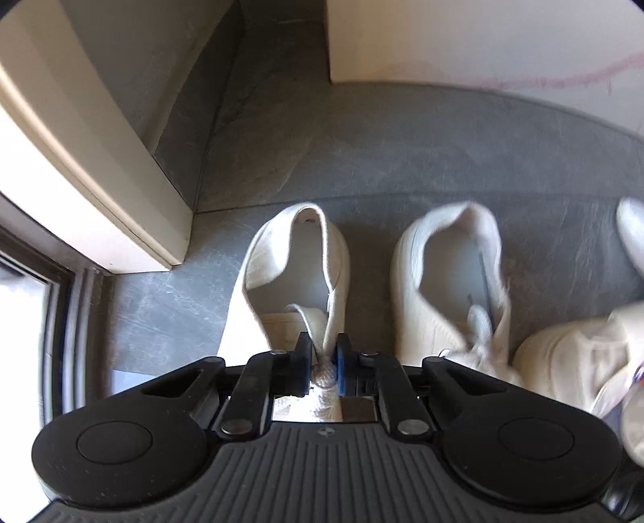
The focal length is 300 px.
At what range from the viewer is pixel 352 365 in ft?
0.345

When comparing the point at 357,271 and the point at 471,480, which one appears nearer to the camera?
the point at 471,480

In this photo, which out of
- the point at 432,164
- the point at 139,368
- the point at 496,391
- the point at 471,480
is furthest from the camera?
the point at 432,164

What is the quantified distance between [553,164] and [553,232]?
0.115 meters

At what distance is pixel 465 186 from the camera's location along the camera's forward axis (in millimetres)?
287

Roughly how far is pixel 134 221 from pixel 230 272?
0.097 m

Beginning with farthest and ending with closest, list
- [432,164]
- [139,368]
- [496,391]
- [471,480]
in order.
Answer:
[432,164] → [139,368] → [496,391] → [471,480]

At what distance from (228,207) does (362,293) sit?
0.511 ft

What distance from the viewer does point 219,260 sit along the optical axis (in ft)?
0.864

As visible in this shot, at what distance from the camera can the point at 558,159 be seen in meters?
0.303

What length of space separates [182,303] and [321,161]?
0.652 ft

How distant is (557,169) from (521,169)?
7.1cm

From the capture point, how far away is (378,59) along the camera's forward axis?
1.051ft

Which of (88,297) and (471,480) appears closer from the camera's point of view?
(471,480)

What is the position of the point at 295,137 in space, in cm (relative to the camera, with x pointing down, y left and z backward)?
(-14.8, 3.5, -31.8)

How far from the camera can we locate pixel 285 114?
1.098 ft

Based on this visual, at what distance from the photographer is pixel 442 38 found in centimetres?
27.7

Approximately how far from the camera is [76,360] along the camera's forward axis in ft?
0.734

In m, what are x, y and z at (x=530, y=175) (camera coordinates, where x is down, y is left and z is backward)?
(-0.113, -0.249, -0.293)

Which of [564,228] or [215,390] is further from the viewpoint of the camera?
[564,228]

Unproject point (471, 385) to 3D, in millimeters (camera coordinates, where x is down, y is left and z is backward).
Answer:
(35, -43, -77)

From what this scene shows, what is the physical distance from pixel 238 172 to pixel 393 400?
0.291 metres

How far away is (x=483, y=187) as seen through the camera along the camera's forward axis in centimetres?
28.7
